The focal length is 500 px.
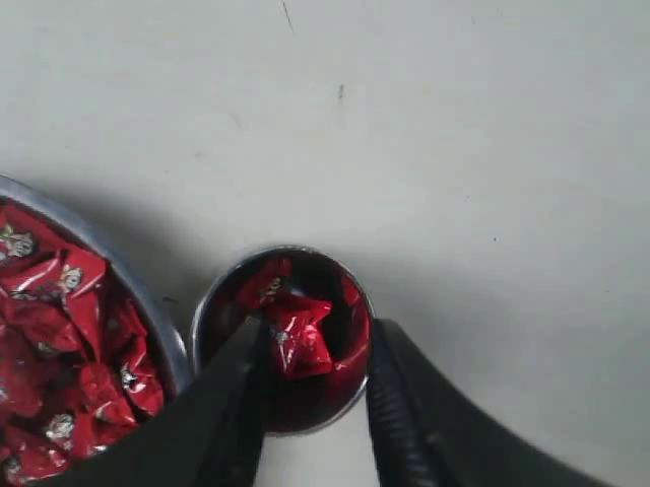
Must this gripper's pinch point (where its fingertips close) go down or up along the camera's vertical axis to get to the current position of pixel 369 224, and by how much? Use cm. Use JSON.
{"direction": "up", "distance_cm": 3.1}

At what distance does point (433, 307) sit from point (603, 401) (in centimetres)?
11.3

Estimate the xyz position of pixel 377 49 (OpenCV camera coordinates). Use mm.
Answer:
(30, -96, 279)

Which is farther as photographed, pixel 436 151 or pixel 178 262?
pixel 436 151

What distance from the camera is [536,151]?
0.957 feet

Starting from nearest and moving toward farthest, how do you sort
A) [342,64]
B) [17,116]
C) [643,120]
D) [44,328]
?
1. [44,328]
2. [17,116]
3. [342,64]
4. [643,120]

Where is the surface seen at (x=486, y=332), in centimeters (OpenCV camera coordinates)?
(8.9, 6.0, 27.5)

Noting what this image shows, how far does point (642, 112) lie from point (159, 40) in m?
0.28

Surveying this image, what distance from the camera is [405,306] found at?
0.880ft

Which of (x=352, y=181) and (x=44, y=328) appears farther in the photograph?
(x=352, y=181)

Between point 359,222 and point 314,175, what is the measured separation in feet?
0.12

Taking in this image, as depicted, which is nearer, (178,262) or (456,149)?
(178,262)

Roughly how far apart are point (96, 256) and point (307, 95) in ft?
0.43

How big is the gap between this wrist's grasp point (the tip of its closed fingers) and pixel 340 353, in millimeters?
107

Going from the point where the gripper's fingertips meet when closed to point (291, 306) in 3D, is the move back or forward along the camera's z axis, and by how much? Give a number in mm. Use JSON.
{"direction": "forward", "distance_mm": 105}

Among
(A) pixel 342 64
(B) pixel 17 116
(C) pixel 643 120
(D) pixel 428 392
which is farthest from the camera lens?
(C) pixel 643 120

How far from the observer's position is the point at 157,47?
0.26m

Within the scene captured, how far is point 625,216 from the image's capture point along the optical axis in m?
0.30

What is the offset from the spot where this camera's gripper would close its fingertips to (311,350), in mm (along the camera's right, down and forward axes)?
(-5, 26, 107)

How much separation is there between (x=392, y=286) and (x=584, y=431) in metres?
0.14

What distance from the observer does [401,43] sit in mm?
282

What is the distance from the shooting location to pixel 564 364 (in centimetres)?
28.2

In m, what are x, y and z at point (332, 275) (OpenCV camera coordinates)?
(0.004, 0.021, 0.202)

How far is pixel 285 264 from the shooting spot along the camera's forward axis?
0.20 meters

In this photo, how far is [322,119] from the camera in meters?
0.27

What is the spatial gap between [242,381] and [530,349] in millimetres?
236

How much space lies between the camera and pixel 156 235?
0.25m
